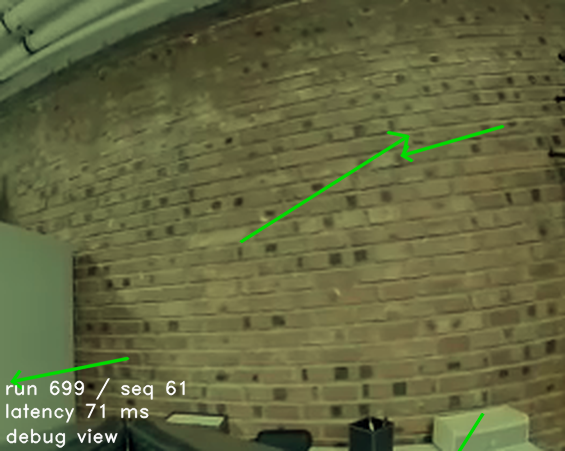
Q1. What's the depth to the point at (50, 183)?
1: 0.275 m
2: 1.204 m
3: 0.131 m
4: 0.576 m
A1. 2

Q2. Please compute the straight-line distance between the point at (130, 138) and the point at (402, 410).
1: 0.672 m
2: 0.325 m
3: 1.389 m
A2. 3

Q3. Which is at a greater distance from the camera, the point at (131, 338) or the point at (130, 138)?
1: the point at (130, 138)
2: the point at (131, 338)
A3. 1

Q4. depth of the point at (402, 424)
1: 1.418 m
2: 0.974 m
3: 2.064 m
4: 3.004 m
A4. 2

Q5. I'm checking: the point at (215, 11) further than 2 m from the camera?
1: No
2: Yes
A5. 1

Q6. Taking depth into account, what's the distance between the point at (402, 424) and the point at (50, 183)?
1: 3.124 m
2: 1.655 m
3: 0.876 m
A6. 2

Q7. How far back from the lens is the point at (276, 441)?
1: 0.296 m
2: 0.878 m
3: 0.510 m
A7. 2

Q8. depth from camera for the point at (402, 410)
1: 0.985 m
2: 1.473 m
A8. 1

